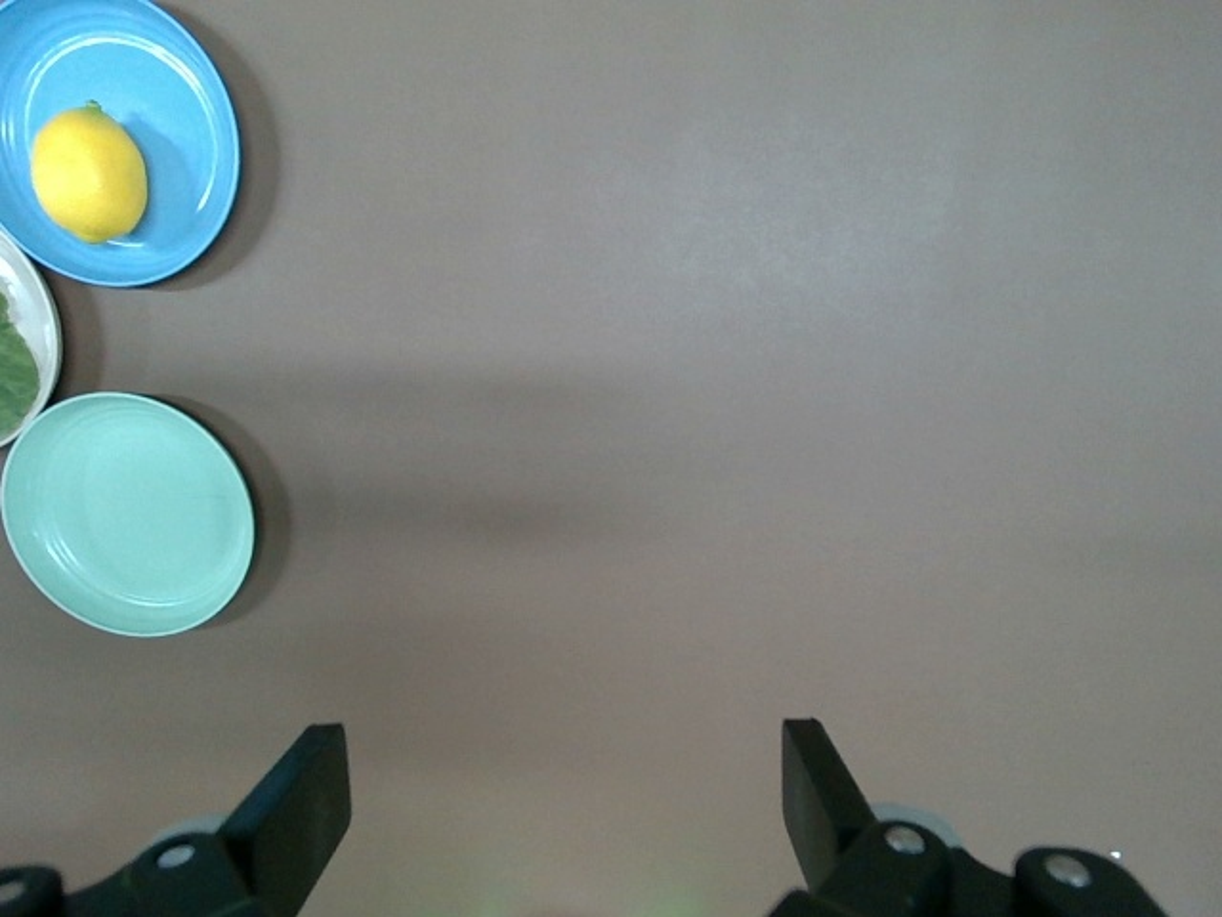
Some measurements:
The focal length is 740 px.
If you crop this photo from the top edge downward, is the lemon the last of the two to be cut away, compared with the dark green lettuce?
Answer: no
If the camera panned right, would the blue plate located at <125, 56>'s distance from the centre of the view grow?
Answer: yes
